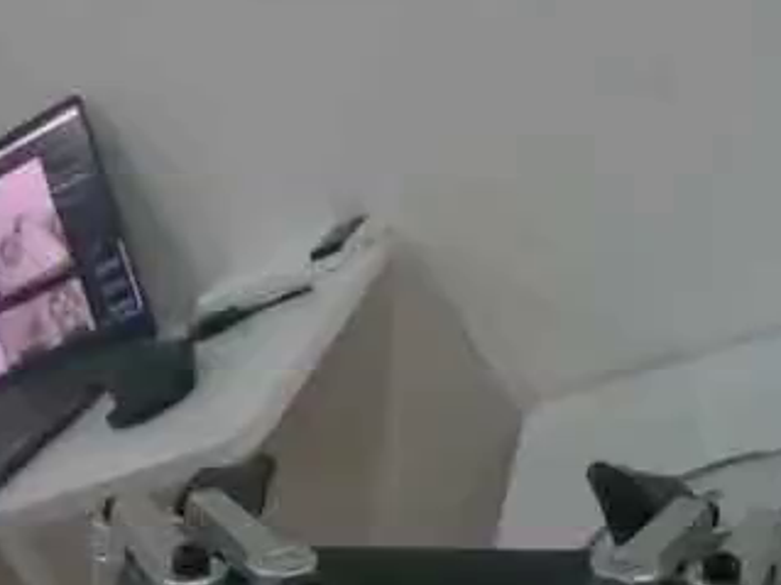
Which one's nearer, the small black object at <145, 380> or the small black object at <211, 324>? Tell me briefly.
I'd say the small black object at <145, 380>.

